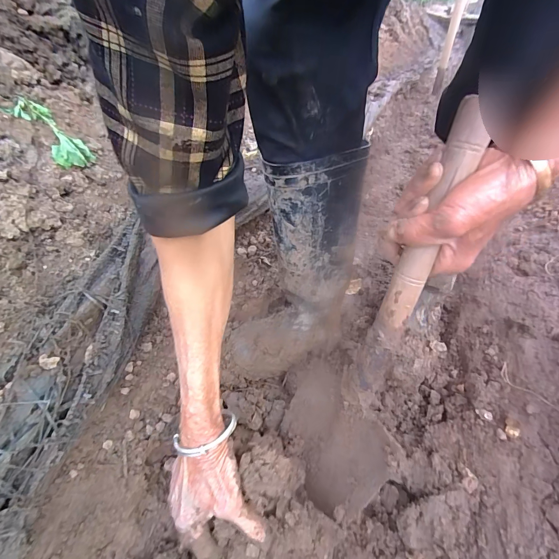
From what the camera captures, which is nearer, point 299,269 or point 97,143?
point 299,269

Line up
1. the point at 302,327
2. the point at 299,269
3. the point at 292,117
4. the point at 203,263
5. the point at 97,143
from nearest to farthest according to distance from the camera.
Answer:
the point at 203,263 → the point at 292,117 → the point at 299,269 → the point at 302,327 → the point at 97,143

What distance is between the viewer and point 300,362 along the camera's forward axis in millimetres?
506

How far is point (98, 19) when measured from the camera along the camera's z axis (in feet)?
0.557

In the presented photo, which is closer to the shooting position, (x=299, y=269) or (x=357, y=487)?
(x=357, y=487)

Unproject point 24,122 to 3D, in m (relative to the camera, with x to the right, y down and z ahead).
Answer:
(-0.395, -0.243, 0.503)

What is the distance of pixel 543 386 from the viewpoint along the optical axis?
1.424 ft

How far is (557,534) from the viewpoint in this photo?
32.2 centimetres

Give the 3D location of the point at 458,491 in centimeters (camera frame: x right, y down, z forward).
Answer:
(19.0, 22.5, 34.5)

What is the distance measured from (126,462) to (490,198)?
0.446 meters

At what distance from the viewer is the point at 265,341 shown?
1.581 ft

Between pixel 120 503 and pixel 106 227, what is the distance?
1.213ft

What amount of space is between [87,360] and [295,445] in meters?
0.264

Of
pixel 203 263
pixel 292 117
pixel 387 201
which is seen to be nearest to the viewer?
pixel 203 263

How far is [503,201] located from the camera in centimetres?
23.6

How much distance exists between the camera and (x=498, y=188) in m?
0.236

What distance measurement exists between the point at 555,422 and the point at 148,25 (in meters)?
0.550

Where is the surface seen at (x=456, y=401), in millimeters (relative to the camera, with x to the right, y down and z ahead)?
(252, 174, 463)

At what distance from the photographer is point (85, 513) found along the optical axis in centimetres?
33.7

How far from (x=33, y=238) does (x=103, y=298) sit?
5.89 inches

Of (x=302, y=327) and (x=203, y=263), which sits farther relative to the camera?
(x=302, y=327)

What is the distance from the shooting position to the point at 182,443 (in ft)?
1.050

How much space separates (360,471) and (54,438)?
1.009 feet
